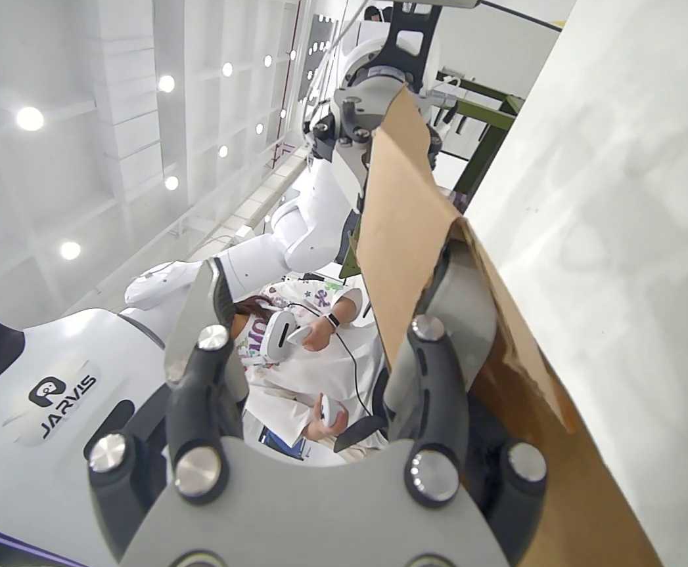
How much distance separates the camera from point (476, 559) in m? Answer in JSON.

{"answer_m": 0.05}

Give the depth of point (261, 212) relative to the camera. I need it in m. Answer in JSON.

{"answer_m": 6.25}

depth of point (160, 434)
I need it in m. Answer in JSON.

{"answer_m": 0.07}

